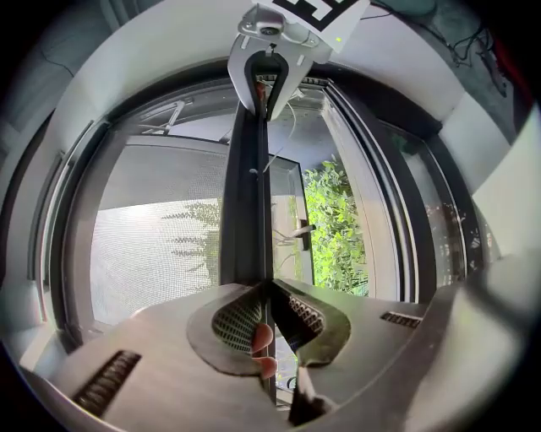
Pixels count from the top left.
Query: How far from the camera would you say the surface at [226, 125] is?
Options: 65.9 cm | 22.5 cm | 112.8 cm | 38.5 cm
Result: 38.5 cm
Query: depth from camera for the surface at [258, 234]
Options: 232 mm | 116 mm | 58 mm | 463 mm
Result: 116 mm
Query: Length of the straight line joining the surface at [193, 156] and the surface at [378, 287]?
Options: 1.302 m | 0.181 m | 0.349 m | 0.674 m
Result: 0.674 m
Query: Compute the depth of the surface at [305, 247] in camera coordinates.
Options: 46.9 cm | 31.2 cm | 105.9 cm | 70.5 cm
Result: 46.9 cm
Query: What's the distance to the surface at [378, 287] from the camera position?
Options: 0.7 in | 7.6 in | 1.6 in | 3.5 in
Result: 7.6 in
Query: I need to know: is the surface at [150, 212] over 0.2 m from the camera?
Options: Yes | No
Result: Yes
